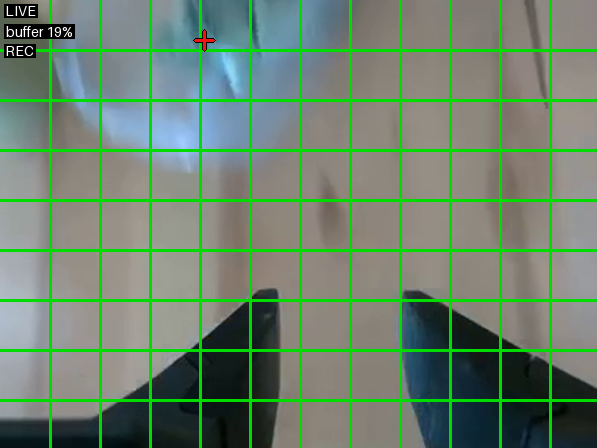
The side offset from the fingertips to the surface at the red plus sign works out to 2 in left.
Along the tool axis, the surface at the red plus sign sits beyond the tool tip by 5 in.
